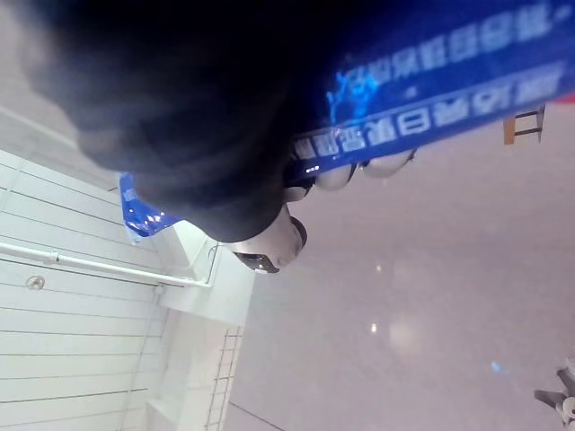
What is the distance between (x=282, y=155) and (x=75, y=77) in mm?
39

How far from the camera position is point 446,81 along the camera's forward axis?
5.6 cm

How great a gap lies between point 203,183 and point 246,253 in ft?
0.16

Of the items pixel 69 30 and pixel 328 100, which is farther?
pixel 328 100

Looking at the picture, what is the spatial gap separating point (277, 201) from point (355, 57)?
0.128 ft

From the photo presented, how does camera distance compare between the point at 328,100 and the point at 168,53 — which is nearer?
the point at 168,53

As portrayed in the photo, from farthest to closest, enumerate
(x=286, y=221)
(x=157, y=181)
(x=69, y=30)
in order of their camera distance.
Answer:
(x=286, y=221) → (x=157, y=181) → (x=69, y=30)

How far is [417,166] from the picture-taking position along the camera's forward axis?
26.73 inches

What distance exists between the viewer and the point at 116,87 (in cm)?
4.2

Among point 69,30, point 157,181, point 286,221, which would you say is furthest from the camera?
point 286,221

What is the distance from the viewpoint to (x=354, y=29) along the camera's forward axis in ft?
0.20

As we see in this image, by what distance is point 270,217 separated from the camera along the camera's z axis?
8.2cm

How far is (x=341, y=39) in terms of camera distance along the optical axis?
0.07 metres

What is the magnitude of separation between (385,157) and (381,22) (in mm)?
32

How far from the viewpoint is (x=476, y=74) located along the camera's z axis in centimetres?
6.2

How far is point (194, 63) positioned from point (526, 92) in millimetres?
76

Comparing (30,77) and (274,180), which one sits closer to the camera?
(30,77)

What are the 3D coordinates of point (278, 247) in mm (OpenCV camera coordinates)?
(-1, 9, 105)

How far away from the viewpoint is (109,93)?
0.140 ft

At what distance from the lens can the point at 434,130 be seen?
6.3cm

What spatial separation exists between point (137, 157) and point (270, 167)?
0.091 ft

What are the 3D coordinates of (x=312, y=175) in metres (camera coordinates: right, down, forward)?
(0.009, -0.014, 0.077)

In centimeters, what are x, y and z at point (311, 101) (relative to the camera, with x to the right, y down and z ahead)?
(0.7, -2.8, 6.3)
